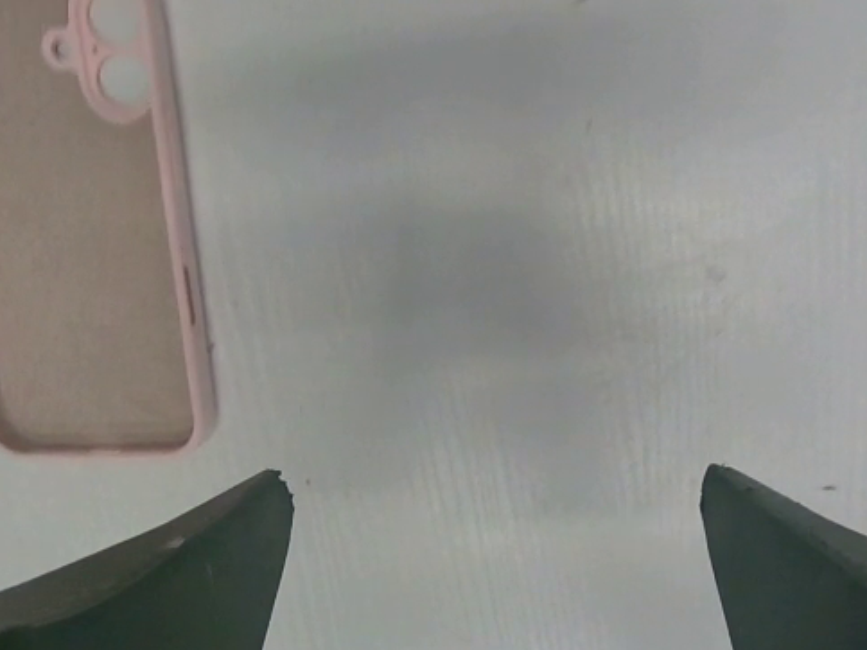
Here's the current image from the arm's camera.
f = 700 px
How much do the fingers need to go left or right to get in line with the salmon-pink phone case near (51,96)? left 5.7 inches
Estimate how far from the lens the salmon-pink phone case is. 9.0 inches
